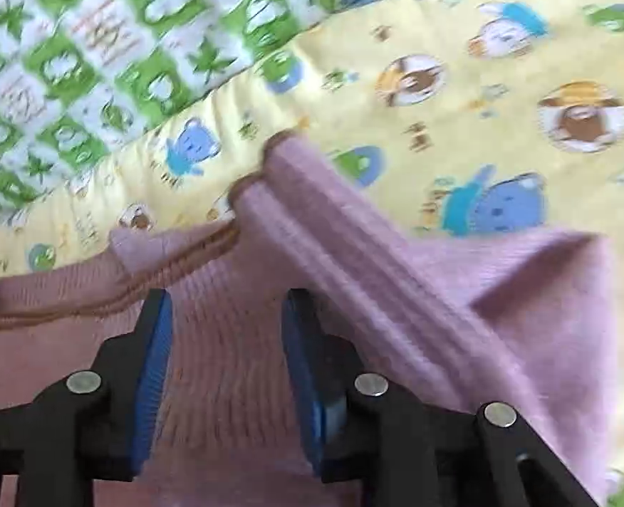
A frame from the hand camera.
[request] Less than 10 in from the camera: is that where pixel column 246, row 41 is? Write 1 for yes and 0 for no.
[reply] 1
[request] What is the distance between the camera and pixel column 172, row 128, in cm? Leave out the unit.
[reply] 23.1
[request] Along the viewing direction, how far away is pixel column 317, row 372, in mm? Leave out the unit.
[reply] 88
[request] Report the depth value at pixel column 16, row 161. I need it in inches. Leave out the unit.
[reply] 10.0
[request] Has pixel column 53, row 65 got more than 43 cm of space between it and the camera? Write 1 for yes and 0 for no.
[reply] 0
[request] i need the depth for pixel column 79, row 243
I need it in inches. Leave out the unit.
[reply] 9.7
